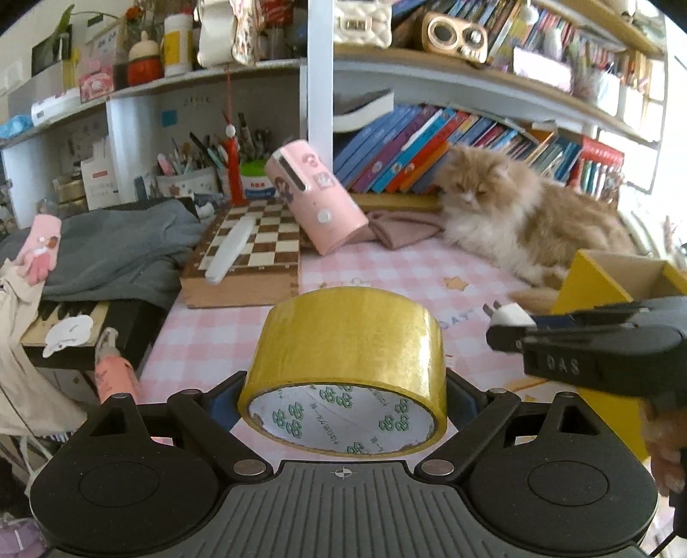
The wooden chessboard case at <253, 257>: more than 900 millimetres from the lens or not? Write 1 for yes and 0 for no.
=> 0
Would the spot at <436, 256> be more than 1000 millimetres from the camera in this shot? Write 1 for yes and 0 for no.
=> 0
Let me know whether the leaning pink cylindrical case at <315, 197> is farther from the camera than 180 millimetres. Write 1 for yes and 0 for no.
=> 1
